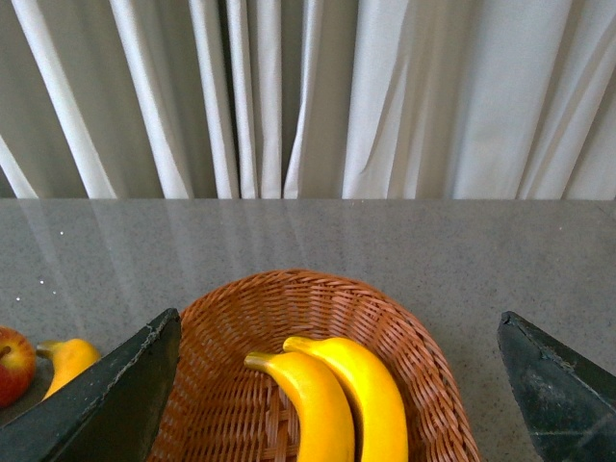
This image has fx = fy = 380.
How far away does the wicker basket seen at (327, 295) sit from the point where this was shot (centimeters)? Return JSON.
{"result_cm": 37}
If I'm looking through this camera, how far away is the spot at pixel (454, 131) (centimeters)? Return JSON.
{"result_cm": 59}
Need depth of the spot at pixel (72, 426) from the camera. Give it in centimeters. Return JSON.
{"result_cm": 6}
For this image, determine the depth of the spot at pixel (178, 212). Give it in centimeters. Return JSON.
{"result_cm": 62}
the depth at the spot at pixel (423, 81) (centimeters)? Return JSON.
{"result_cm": 53}
What's the camera's distance to the spot at pixel (492, 172) (centimeters)? Return JSON.
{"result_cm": 60}
